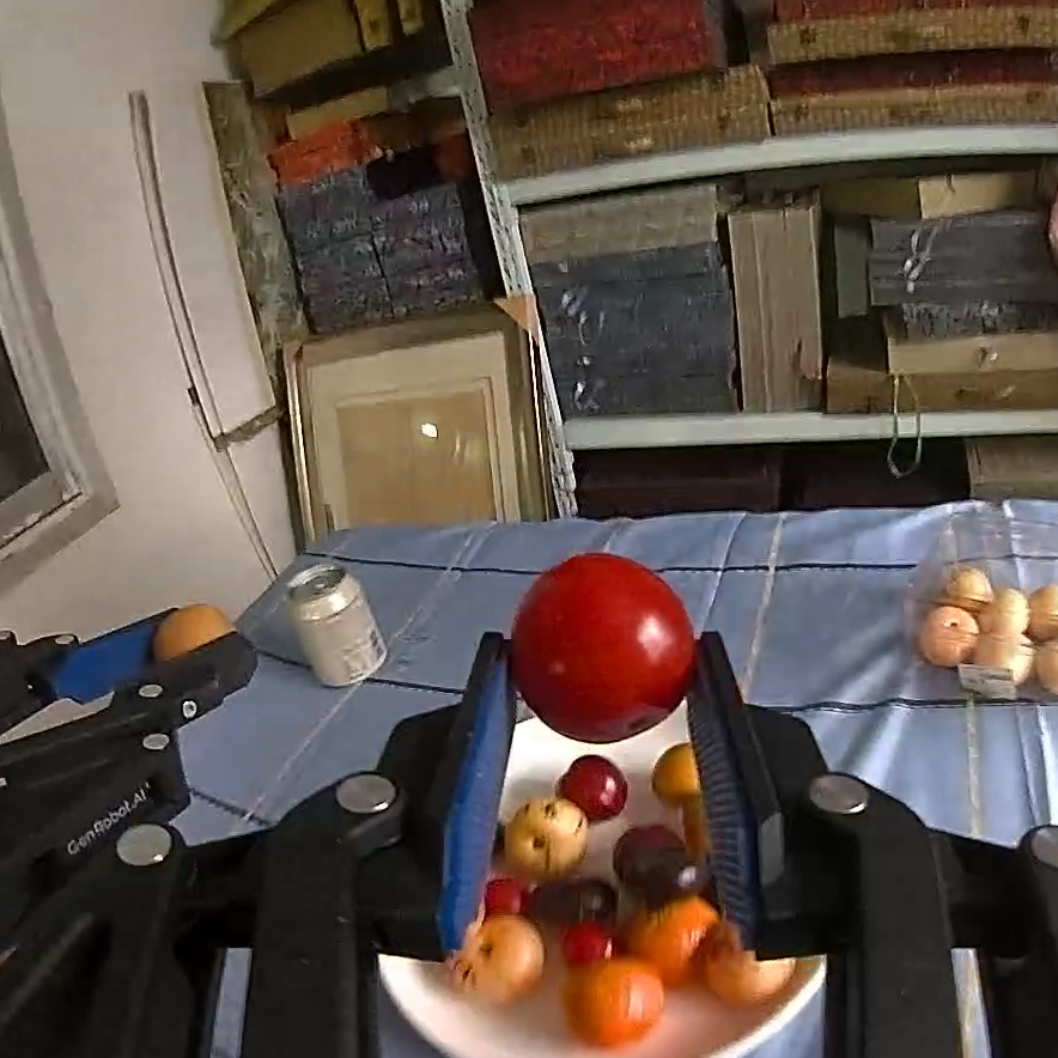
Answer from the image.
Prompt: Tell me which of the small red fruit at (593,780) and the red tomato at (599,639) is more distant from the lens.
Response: The small red fruit is the more distant one.

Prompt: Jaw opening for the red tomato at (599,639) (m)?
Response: Best guess: 0.029 m.

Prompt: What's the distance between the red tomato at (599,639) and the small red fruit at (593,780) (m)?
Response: approx 0.317 m

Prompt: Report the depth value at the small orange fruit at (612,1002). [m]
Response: Somewhere near 0.253 m.

